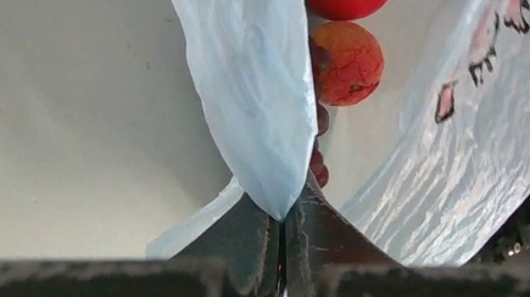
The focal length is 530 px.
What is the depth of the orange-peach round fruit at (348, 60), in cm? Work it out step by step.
True size ≈ 6.0 cm
Endpoints: (345, 21), (353, 104)
Size in pixels = √((353 - 345)² + (104 - 21)²) = 83 px
Distance from the camera = focal length · true size / size in pixels = 530 · 6.0 / 83 = 38.3 cm
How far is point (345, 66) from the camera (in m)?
0.371
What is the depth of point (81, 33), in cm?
33.0
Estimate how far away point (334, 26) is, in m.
0.380
